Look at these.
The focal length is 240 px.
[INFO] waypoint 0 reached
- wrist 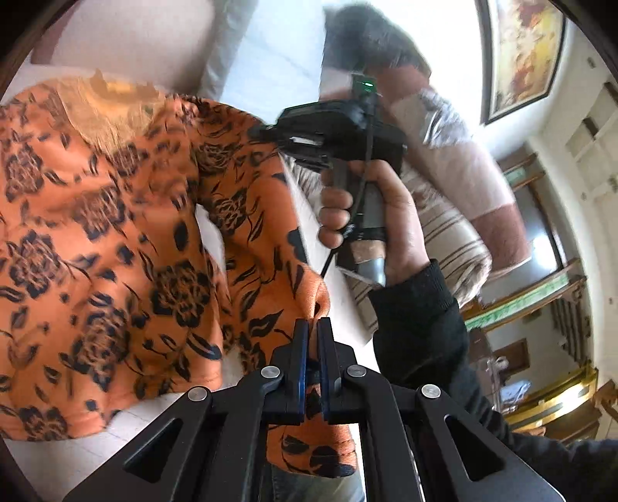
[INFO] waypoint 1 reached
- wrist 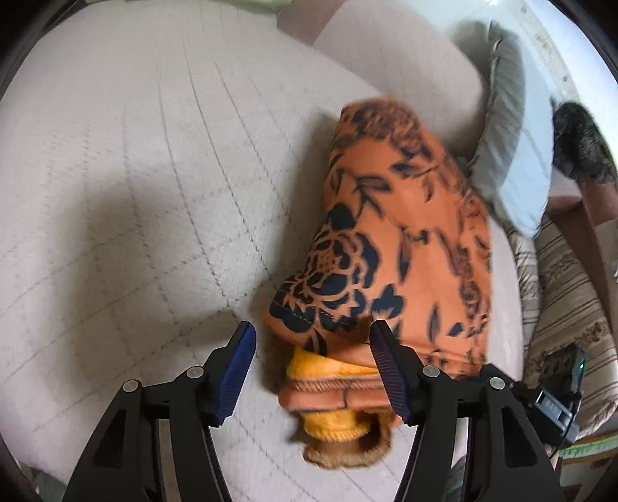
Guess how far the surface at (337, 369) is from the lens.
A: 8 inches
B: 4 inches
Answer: B: 4 inches
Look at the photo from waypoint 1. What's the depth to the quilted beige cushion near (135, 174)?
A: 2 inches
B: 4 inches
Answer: B: 4 inches
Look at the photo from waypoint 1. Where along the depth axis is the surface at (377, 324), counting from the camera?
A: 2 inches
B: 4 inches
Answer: B: 4 inches
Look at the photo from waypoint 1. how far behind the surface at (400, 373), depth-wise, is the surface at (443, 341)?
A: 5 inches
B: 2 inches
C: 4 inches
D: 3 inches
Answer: D: 3 inches
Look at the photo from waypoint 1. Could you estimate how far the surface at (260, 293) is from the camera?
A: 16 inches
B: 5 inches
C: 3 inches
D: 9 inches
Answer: B: 5 inches
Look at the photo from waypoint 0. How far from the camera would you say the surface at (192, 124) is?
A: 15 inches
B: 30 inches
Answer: A: 15 inches
